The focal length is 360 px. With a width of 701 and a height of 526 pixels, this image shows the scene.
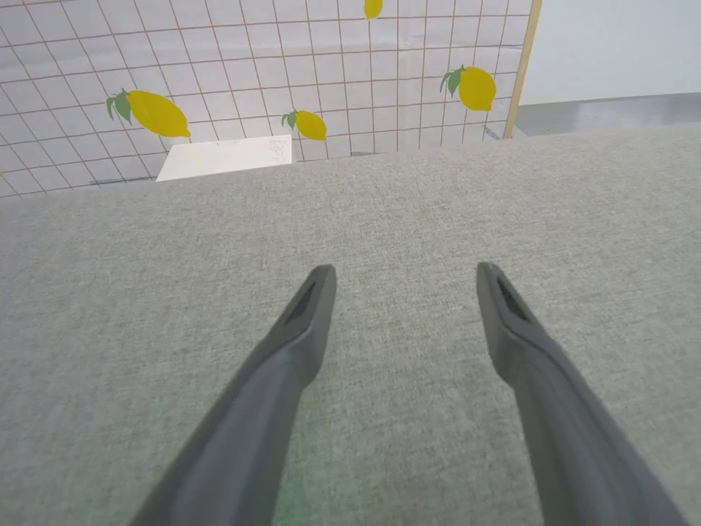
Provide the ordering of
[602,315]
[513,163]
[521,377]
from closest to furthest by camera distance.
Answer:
[521,377] → [602,315] → [513,163]

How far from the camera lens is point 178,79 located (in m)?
0.61

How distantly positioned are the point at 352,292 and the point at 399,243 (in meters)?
0.03

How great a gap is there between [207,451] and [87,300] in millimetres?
121

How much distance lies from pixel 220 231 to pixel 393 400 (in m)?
0.12

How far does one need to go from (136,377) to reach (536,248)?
15.6 centimetres

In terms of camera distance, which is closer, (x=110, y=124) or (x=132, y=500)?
(x=132, y=500)

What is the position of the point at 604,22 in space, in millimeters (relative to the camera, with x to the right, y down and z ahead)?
(623, -595, 764)

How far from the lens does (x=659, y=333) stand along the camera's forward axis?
4.34 inches

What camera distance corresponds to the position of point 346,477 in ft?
0.31

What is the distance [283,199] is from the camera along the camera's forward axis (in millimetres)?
191

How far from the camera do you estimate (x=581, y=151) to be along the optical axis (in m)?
0.21

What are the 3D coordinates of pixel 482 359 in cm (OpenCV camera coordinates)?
(4.3, 3.1, 11.2)

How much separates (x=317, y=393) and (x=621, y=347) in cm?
10.1

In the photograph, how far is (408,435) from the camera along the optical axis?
0.10 meters

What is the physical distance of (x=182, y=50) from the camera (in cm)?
58.0

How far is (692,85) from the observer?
90.9cm

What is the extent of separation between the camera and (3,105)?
1.996ft

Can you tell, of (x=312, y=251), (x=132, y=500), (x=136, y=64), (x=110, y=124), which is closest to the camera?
(x=132, y=500)

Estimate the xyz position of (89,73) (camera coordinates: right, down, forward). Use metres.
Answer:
(-0.417, -0.304, 0.589)

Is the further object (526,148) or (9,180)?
(9,180)

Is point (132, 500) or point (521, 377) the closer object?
point (521, 377)
